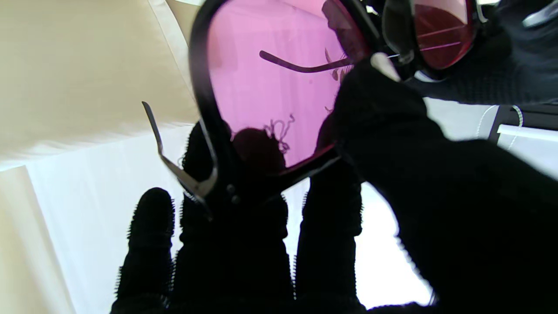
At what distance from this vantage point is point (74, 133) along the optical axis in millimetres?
320

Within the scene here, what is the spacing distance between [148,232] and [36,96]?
30.5 centimetres

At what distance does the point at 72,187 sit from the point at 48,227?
0.06 meters

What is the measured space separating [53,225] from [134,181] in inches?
4.44

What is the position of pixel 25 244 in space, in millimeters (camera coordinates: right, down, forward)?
(-317, 114, 303)

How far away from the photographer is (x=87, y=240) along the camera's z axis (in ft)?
1.15

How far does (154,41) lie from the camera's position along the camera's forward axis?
385 millimetres

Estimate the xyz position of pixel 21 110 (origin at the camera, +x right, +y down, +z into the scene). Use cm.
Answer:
(-29.7, -5.5, 27.9)

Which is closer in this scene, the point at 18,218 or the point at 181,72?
the point at 18,218

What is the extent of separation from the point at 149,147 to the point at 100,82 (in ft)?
0.39

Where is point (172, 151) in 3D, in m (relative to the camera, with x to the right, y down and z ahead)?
(-0.176, -0.010, 0.432)

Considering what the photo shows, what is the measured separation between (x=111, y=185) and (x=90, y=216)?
51 mm

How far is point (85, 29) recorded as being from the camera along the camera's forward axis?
12.61 inches

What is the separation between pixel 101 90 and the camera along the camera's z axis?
338 mm

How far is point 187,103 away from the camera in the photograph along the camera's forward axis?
428mm

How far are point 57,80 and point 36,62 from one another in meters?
0.03

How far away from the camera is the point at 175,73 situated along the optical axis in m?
0.41

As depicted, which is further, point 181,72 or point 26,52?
point 181,72

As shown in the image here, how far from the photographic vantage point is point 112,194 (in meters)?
0.37

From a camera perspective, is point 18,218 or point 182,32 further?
point 182,32

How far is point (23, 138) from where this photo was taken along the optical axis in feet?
0.93
